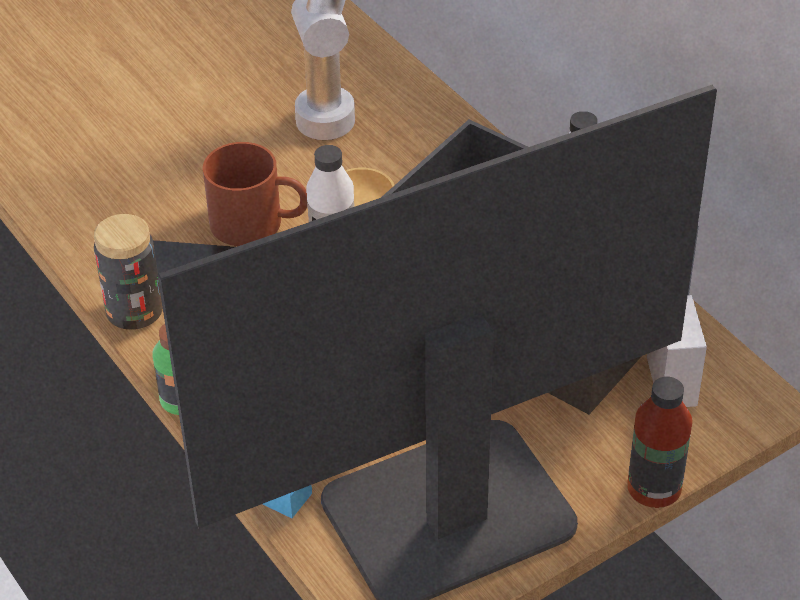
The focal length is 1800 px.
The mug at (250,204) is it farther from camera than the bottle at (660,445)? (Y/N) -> Y
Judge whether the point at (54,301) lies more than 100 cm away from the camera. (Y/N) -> Y
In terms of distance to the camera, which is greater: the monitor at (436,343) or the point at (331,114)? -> point at (331,114)
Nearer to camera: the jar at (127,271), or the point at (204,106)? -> jar at (127,271)
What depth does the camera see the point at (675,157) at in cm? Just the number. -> 159
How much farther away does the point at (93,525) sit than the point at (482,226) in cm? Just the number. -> 118
